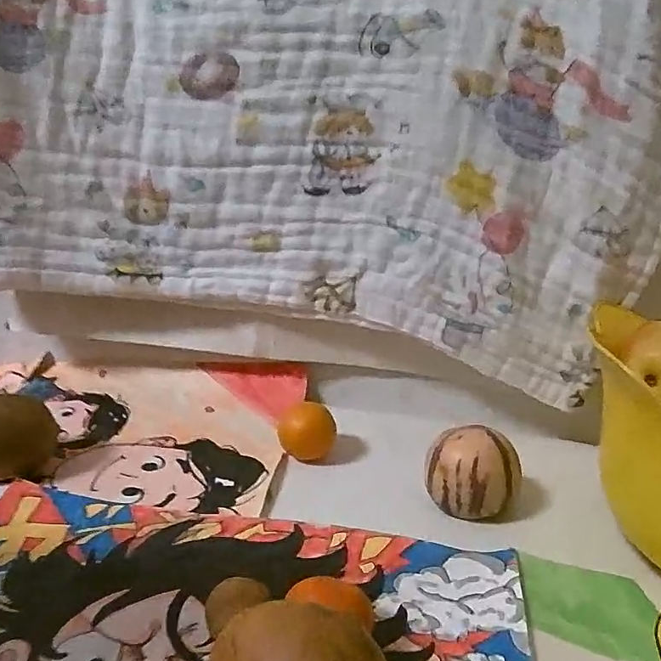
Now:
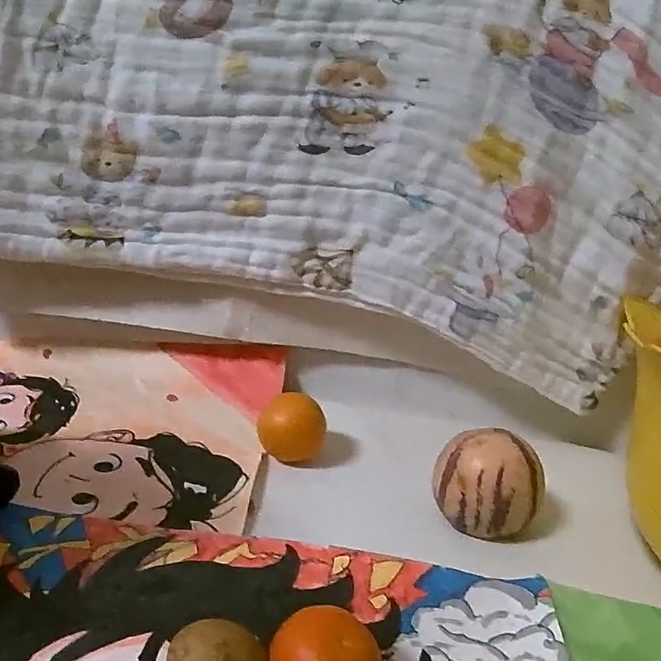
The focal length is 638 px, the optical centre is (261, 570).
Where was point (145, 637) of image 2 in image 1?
[174, 593]
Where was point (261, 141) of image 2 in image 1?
[272, 187]
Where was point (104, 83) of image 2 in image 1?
[137, 141]
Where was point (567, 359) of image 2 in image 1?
[550, 363]
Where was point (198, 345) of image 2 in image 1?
[231, 364]
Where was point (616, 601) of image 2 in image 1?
[584, 570]
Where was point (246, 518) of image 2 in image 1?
[264, 504]
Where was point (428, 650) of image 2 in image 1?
[405, 605]
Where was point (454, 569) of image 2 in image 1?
[436, 543]
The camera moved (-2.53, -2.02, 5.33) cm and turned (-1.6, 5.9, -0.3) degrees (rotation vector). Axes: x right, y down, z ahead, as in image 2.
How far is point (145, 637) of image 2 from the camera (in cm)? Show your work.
Match in image 1: (174, 593)
Lens distortion: small
With the camera's turn undone = (174, 593) rotated by (1.6, -5.9, 0.3) degrees = (106, 575)
Parallax in y = 575 - 637 = -62 px
Pixels from centre = 575 - 570 = 5 px
Depth = (focal length · move down - pixels from centre · move ahead) / parallax = (638 · (-2.02) - 5 · 5.33) / (-62) = (-1288.76 - 26.65) / (-62) = -1315.41 / (-62) = 21.2 cm
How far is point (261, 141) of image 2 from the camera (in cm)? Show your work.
Match in image 1: (272, 187)
Lens distortion: too large to triangulate
Depth ≈ 26.3 cm
